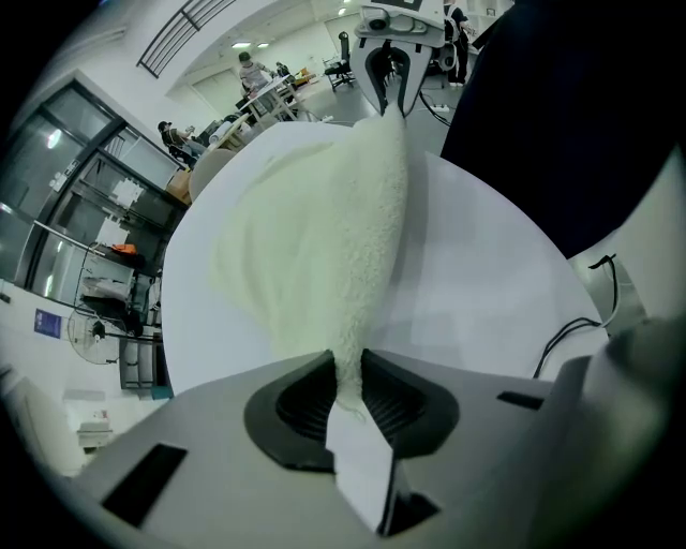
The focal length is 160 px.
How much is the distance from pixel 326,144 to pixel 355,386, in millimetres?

293 millimeters

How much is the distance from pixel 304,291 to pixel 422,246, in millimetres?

122 millimeters

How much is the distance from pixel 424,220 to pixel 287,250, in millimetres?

150 millimeters

